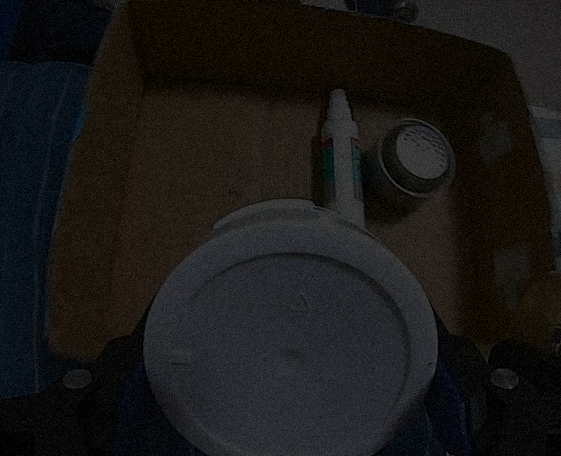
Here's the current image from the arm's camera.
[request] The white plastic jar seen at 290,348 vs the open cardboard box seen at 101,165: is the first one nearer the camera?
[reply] Yes.
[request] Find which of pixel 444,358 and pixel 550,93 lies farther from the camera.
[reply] Pixel 550,93.
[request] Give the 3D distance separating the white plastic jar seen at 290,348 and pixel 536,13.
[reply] 88.6 in.
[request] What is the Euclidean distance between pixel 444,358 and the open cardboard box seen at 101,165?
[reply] 10.3 in.
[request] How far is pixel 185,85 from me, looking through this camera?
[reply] 14.4 in.
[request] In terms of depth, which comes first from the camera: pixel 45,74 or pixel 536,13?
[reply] Pixel 45,74.
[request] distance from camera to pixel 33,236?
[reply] 12.3 in.
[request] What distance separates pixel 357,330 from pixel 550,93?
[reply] 72.7 in.
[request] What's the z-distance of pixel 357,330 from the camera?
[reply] 3.5 in.
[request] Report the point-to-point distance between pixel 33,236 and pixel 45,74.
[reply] 6.8 in.
